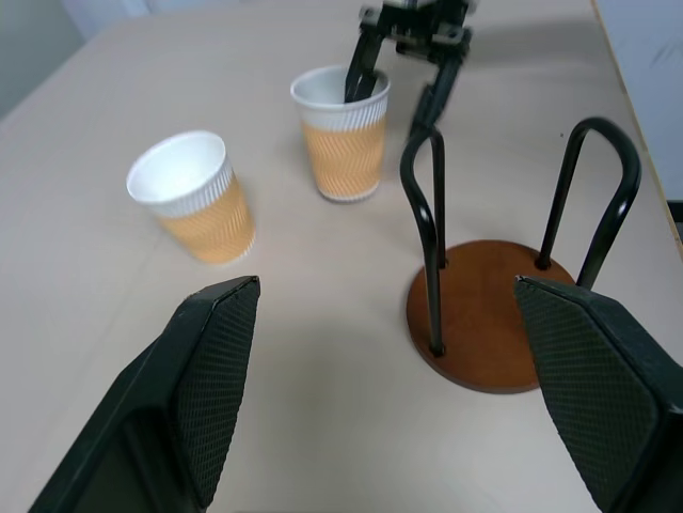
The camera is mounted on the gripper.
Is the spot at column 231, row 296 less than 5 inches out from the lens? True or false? true
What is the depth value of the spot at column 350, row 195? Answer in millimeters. 344 millimeters
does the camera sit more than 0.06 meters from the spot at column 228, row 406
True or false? true
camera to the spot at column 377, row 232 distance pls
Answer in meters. 0.333 meters
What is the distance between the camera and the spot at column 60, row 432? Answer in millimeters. 288 millimeters
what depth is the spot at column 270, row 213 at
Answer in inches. 14.6 inches
